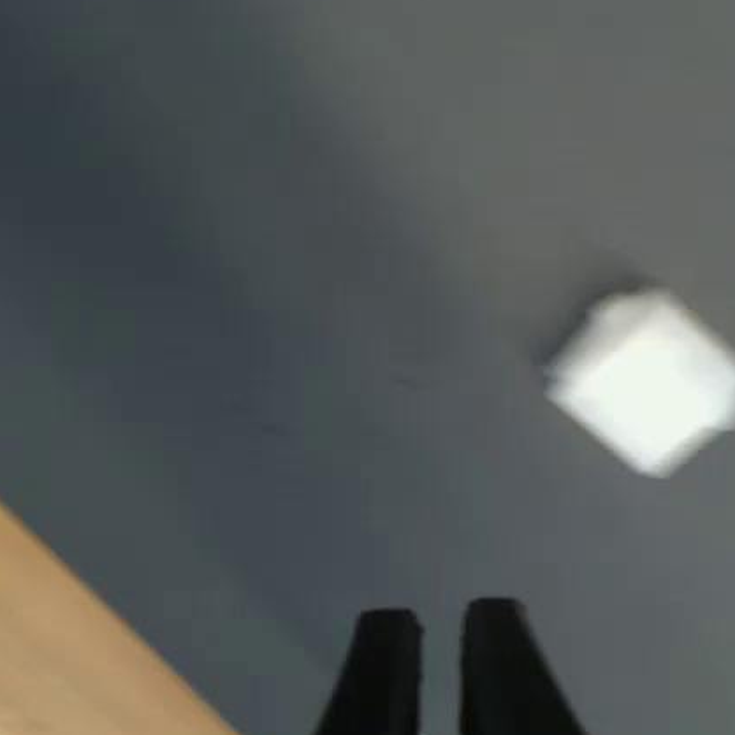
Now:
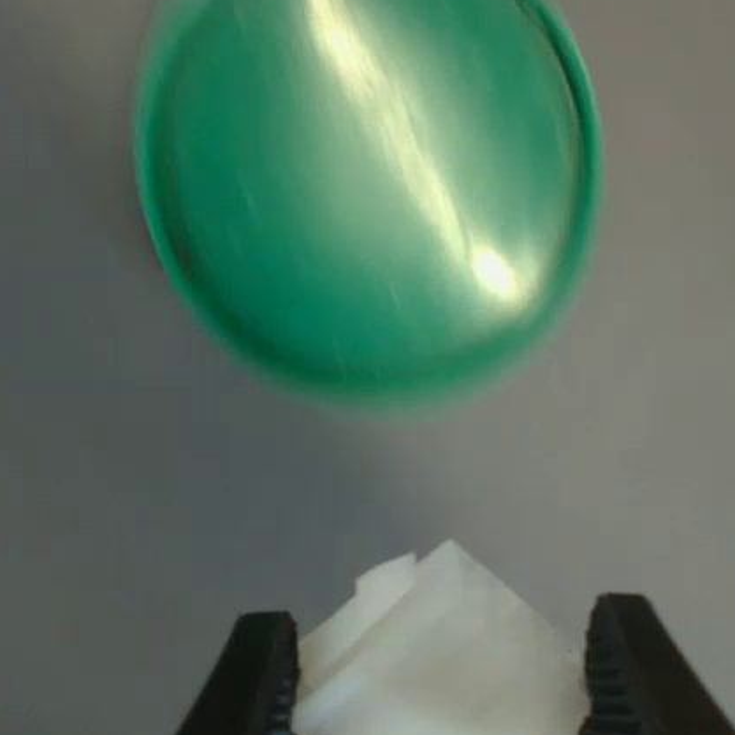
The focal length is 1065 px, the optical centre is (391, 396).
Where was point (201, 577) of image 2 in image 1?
out of view
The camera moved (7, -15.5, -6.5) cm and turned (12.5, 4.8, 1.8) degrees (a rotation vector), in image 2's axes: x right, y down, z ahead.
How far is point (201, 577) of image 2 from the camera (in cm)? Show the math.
Match in image 1: out of view, so can't triangulate
Depth by eye ≈ 21.6 cm
